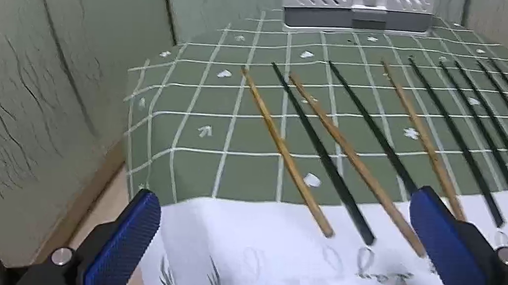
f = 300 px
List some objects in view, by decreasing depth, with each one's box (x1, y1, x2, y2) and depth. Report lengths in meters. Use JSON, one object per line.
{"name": "black chopstick", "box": [408, 56, 505, 227], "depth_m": 0.223}
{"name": "black chopstick", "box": [328, 61, 417, 195], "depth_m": 0.221}
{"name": "wooden chopstick", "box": [381, 60, 467, 222], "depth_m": 0.216}
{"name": "wooden chopstick", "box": [241, 67, 334, 238], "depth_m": 0.206}
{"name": "black chopstick", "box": [272, 63, 375, 246], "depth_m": 0.198}
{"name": "wooden chopstick", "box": [290, 72, 426, 257], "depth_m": 0.190}

